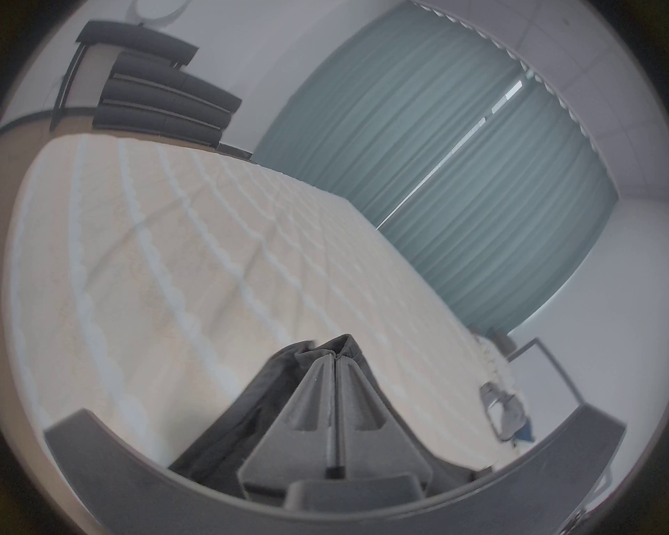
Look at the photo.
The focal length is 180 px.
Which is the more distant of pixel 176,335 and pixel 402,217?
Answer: Pixel 402,217
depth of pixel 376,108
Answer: ~1.26 meters
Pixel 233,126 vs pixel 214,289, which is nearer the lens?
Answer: Pixel 214,289
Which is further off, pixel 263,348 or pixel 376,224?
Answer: Pixel 376,224
